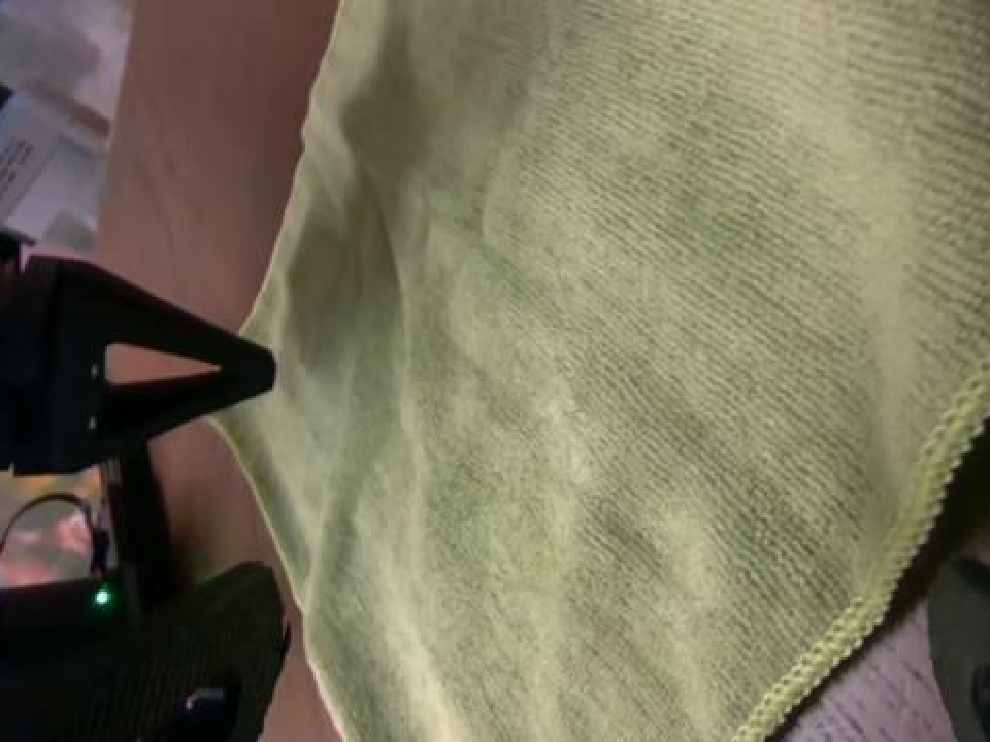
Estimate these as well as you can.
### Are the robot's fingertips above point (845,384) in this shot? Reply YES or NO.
NO

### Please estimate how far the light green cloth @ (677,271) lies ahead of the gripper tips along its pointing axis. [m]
0.073 metres

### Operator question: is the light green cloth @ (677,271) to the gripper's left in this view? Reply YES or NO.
NO

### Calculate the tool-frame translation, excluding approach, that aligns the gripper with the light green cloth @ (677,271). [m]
right by 0.018 metres, up by 0.029 metres

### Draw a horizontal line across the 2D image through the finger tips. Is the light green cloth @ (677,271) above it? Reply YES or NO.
YES

